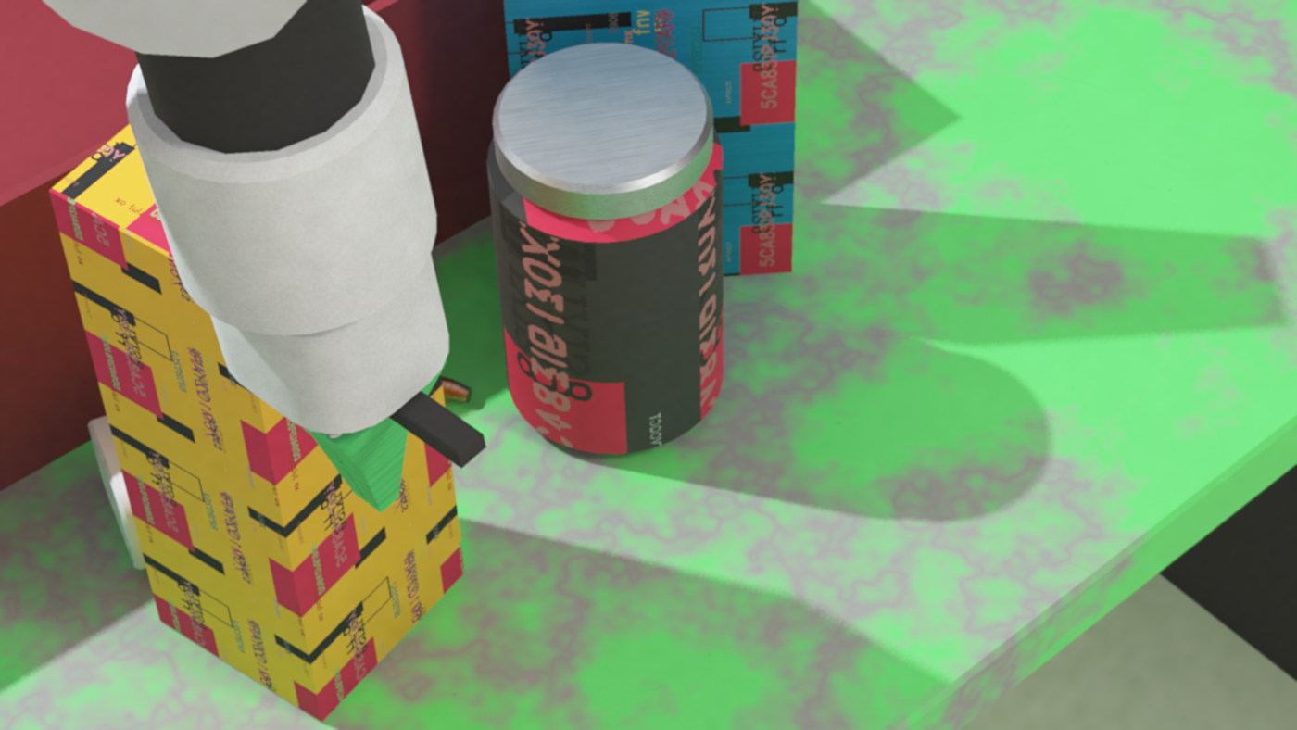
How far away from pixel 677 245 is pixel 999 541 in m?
0.150

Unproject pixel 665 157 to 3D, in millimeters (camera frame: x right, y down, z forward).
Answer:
(5, -65, 861)

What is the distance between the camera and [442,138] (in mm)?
984

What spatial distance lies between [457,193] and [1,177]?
178 millimetres

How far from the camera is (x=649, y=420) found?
0.932 metres

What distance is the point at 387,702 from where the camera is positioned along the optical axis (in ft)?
2.897

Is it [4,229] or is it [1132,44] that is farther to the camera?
[1132,44]

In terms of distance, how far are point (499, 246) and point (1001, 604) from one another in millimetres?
201

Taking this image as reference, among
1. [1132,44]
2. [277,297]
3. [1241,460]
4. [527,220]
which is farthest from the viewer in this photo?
[1132,44]

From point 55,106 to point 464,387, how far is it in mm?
224

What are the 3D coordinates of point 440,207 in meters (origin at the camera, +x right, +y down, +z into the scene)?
(-0.076, -0.057, 1.007)

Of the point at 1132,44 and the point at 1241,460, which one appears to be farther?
the point at 1132,44

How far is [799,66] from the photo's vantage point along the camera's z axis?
3.540 feet

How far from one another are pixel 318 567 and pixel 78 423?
0.158 m

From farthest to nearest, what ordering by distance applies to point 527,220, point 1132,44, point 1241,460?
point 1132,44 → point 1241,460 → point 527,220

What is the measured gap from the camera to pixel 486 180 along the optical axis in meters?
1.015

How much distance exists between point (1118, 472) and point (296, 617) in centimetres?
28.7

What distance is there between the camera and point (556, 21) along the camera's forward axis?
90.8 centimetres

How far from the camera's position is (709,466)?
94.5cm

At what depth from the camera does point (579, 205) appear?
0.859 m

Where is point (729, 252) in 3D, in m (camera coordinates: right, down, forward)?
(0.029, -0.040, 0.994)

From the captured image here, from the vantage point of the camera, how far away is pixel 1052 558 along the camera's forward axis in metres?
0.915
